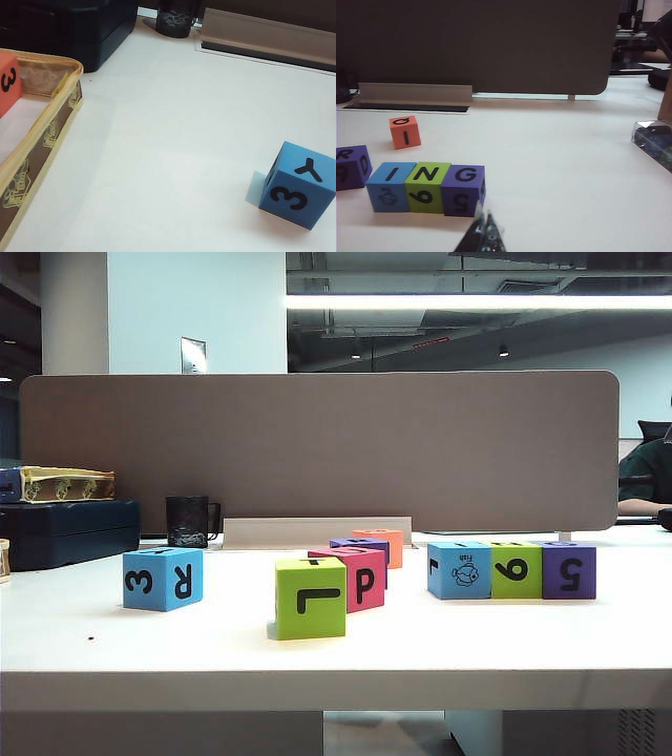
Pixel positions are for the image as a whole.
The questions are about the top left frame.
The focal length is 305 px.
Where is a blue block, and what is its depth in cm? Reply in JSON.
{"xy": [298, 184], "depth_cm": 26.0}
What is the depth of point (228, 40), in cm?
68.3
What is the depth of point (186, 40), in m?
0.644
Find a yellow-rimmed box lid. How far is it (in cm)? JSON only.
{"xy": [20, 183], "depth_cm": 23.6}
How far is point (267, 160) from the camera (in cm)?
35.6
